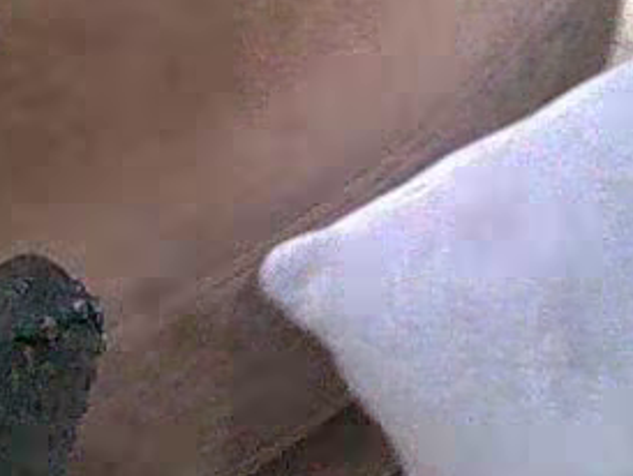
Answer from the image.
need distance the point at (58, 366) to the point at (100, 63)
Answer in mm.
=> 262 millimeters
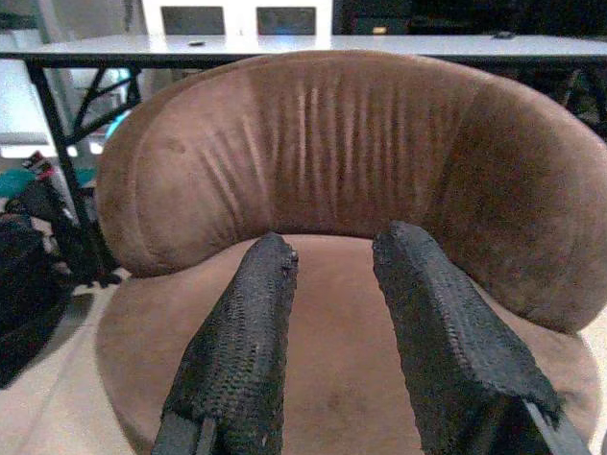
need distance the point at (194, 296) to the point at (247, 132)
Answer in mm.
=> 345 millimeters
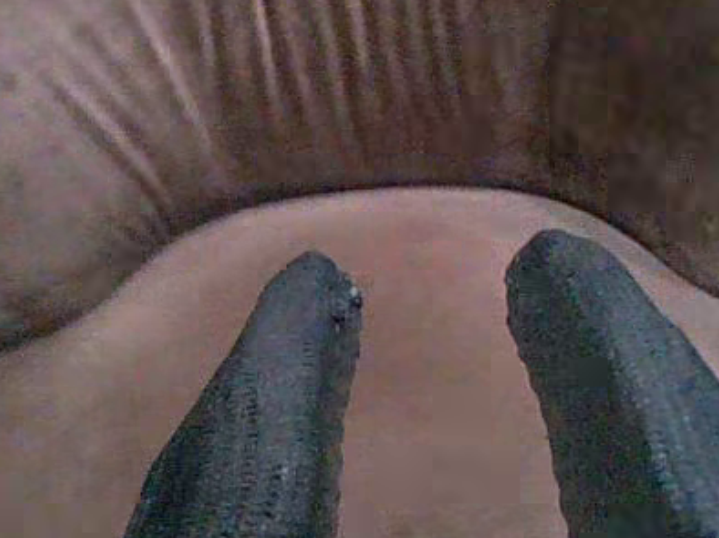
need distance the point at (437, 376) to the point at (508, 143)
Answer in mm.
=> 306 millimeters
